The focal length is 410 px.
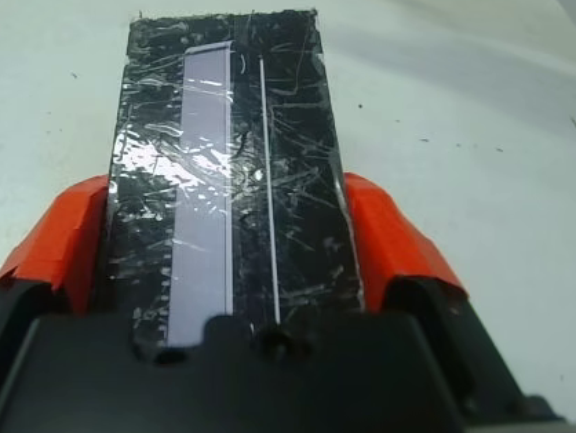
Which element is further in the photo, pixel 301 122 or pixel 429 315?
pixel 301 122

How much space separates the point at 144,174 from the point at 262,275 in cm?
4.4

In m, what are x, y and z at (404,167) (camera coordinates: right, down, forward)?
(0.049, -0.021, 0.186)

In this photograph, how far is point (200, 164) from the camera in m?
0.113

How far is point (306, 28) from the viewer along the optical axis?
14.1 cm

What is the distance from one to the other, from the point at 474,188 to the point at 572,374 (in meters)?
0.077

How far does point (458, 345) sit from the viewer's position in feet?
0.244

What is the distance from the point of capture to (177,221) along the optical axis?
4.08 inches

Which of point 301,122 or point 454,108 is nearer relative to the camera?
point 301,122

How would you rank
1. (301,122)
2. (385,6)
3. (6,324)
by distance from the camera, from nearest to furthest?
(6,324)
(301,122)
(385,6)

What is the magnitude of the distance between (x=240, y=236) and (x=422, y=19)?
23.5cm

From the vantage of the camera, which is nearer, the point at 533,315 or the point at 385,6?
the point at 533,315

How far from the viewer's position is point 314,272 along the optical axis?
100 mm

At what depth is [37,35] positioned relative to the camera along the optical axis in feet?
0.606

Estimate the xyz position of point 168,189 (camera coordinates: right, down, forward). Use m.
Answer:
(-0.032, -0.007, 0.108)

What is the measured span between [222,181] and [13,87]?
12.1cm

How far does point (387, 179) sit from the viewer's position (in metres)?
0.179

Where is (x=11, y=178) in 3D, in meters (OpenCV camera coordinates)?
(-0.101, -0.014, 0.139)

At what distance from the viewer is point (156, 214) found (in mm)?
104

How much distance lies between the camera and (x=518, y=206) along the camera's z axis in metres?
0.190

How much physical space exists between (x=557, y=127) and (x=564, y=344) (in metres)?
0.130

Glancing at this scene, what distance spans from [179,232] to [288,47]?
73 millimetres

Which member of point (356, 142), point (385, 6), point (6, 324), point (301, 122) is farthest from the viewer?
point (385, 6)
